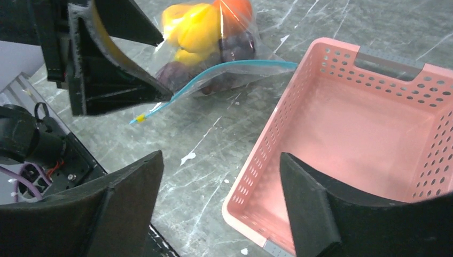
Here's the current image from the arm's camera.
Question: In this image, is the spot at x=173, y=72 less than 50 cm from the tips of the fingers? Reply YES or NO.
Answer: YES

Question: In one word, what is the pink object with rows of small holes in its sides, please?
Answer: Basket

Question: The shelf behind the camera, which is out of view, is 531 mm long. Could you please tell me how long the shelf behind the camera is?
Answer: The shelf behind the camera is 531 mm long.

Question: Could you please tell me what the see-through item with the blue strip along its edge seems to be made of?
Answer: It seems to be made of clear, flexible plastic.

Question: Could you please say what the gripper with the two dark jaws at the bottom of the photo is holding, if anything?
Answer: Nothing that can be seen

